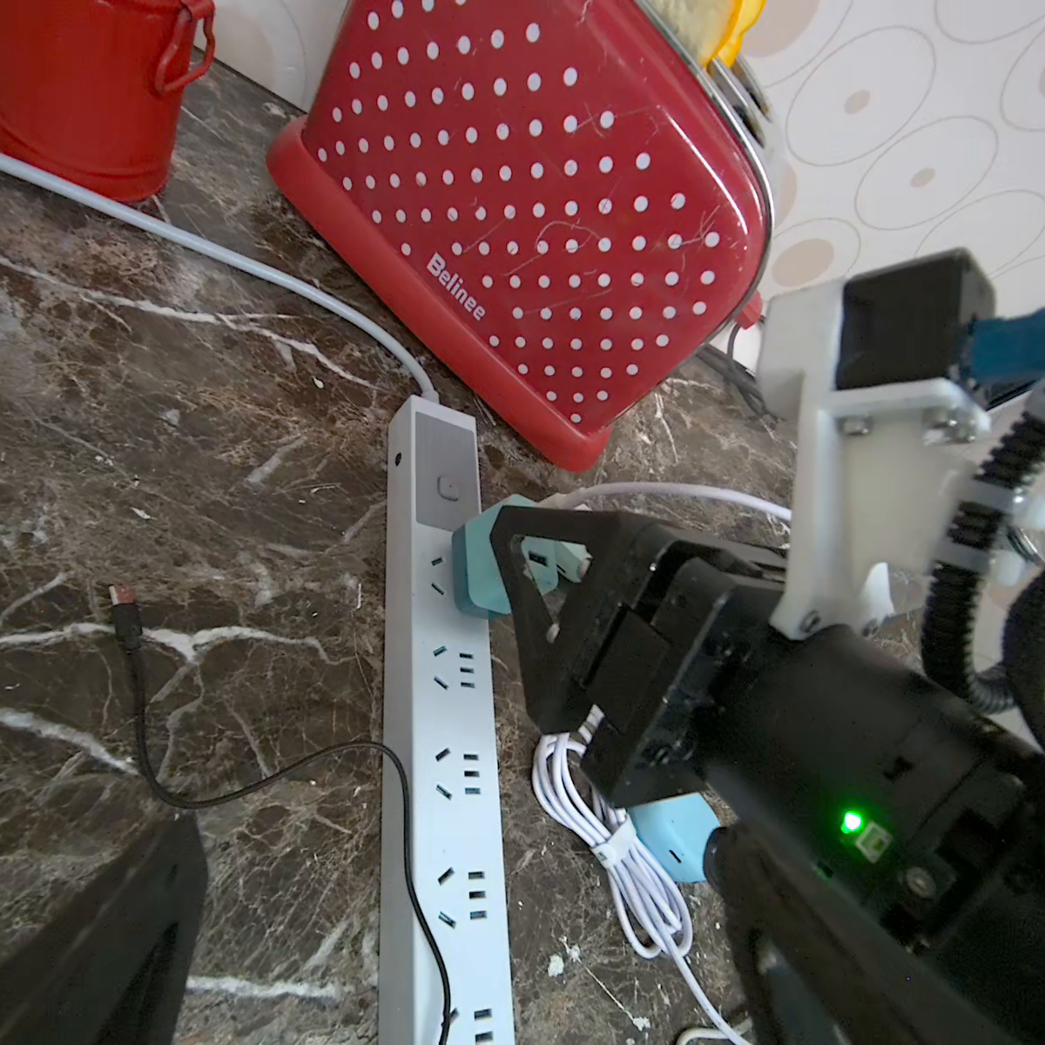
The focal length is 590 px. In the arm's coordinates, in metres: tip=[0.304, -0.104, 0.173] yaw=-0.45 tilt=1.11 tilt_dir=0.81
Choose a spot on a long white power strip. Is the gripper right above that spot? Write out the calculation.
Long white power strip: pixel (441, 724)
Where the gripper would land: (221, 881)
Offset right in the image: about 0.074 m
Offset up in the image: about 0.056 m
Image right, in the arm's axes = (cos(yaw), sin(yaw)) = (cos(-0.45), sin(-0.45)) = (0.900, -0.435)
Image up, in the arm's axes = (-sin(yaw), cos(yaw)) = (0.435, 0.900)
Move = offset right * image right + offset up * image up = 0.074 * (0.900, -0.435) + 0.056 * (0.435, 0.900) = (0.091, 0.018) m
Target = tip + move = (0.304, -0.104) + (0.091, 0.018) = (0.395, -0.086) m
Length of the move = sqrt(0.091^2 + 0.018^2) = 0.093 m
Lined up (within 0.02 m)? 0.093 >= 0.02, so no
